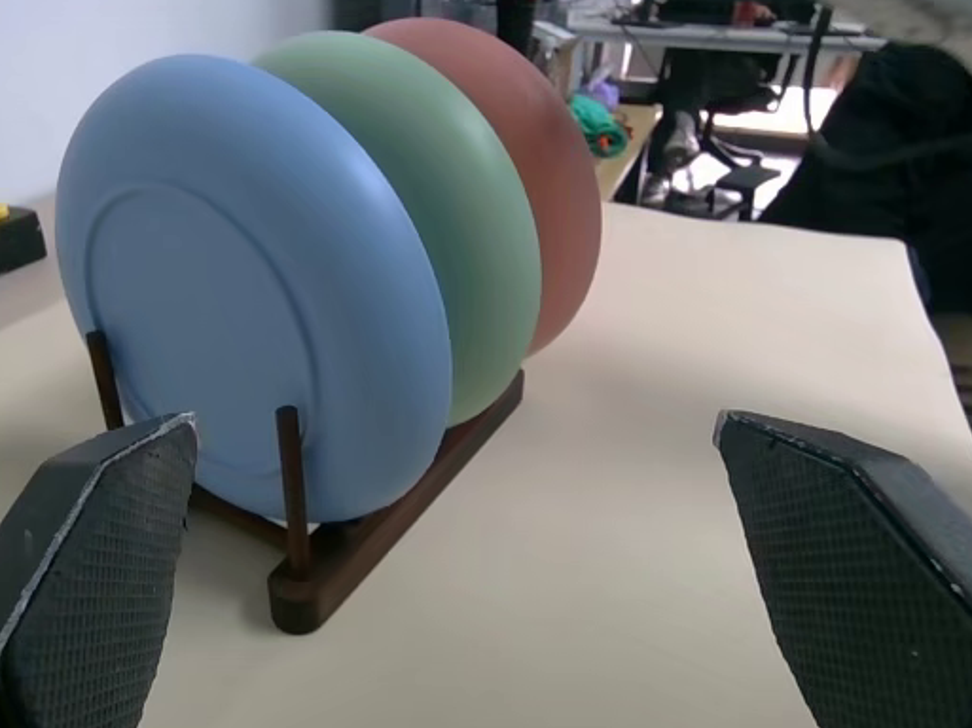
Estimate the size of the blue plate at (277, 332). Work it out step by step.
True size ≈ 18.1 cm
Edges: (131, 74), (377, 507)
Size in pixels = sqrt((377 - 131)^2 + (507 - 74)^2) = 498 px
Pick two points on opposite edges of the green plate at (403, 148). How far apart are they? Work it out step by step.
True size ≈ 15.1 cm
Edges: (340, 33), (520, 363)
Size in pixels = sqrt((520 - 340)^2 + (363 - 33)^2) = 376 px
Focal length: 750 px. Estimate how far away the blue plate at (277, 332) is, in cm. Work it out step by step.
Depth = focal length * true size / size in pixels = 750 * 18.1 / 498 = 27.3 cm
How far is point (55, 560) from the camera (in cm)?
6.4
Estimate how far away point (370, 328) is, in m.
0.247
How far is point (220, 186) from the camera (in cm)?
24.6
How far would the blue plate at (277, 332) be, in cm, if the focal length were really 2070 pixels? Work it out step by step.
Depth = focal length * true size / size in pixels = 2070 * 18.1 / 498 = 75.2 cm
